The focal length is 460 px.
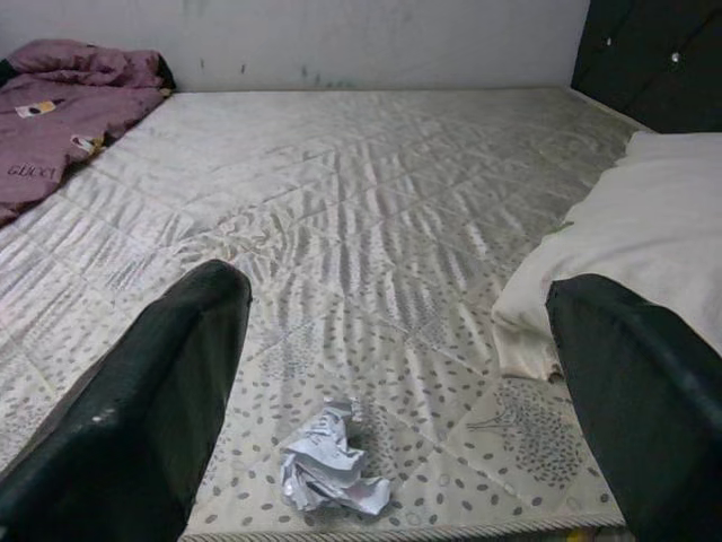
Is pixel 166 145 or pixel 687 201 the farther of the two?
pixel 166 145

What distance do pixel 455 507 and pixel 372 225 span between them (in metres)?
0.44

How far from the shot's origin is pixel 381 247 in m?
0.65

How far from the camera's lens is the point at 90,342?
1.620ft

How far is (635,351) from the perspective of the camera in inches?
2.84

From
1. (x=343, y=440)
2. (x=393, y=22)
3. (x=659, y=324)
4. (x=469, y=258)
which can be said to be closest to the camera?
(x=659, y=324)

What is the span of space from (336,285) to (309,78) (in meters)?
1.02

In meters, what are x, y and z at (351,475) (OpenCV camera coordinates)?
(-0.006, 0.149, 0.331)

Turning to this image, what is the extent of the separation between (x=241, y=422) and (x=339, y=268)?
0.831 ft

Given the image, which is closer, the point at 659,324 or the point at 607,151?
the point at 659,324

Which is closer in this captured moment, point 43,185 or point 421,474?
point 421,474

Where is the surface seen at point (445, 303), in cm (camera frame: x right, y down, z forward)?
(10.0, 4.2, 54.7)

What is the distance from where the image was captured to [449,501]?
0.35 m

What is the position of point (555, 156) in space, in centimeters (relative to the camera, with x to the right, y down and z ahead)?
(40.5, -23.1, 95.3)

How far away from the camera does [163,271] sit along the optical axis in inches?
23.88

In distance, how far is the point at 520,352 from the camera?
0.46 m

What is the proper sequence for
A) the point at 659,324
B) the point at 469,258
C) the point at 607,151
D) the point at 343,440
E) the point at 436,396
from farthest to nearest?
1. the point at 607,151
2. the point at 469,258
3. the point at 436,396
4. the point at 343,440
5. the point at 659,324

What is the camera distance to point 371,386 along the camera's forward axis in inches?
17.33

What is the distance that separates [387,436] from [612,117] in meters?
1.12

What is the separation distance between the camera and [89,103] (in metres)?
1.15

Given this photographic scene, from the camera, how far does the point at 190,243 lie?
0.66 meters

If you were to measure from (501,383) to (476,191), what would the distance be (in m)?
0.44

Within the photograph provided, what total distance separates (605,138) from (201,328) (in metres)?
1.18
